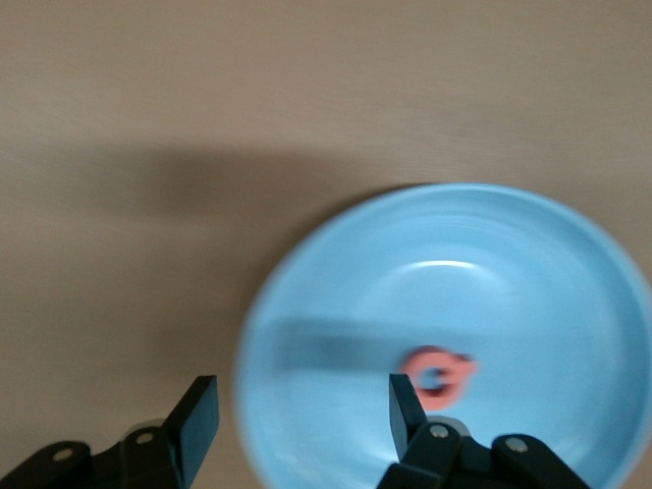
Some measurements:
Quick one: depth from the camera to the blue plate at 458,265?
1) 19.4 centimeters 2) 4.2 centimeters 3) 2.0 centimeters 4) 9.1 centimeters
1
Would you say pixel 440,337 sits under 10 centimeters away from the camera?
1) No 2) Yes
1
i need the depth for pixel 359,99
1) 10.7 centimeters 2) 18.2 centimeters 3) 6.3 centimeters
2
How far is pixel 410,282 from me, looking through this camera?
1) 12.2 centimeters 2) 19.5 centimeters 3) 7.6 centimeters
2
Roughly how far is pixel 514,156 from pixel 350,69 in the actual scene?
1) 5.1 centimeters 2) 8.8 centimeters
2
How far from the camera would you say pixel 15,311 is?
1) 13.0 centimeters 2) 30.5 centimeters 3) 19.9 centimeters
3
